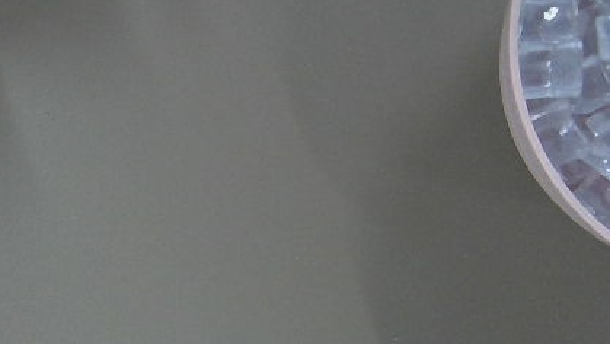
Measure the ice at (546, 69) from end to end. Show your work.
True size ≈ 2.7 cm
Edges: (521, 71), (582, 68)
Size in the image = √((582 − 521)² + (71 − 68)²) = 61 px
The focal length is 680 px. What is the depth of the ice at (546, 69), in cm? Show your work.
Distance = focal length × true size / size in the image = 680 × 2.7 / 61 = 30.1 cm
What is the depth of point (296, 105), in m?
0.372
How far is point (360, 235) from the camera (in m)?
0.369
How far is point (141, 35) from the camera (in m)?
0.379
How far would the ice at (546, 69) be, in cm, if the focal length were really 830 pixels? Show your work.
Distance = focal length × true size / size in the image = 830 × 2.7 / 61 = 36.7 cm
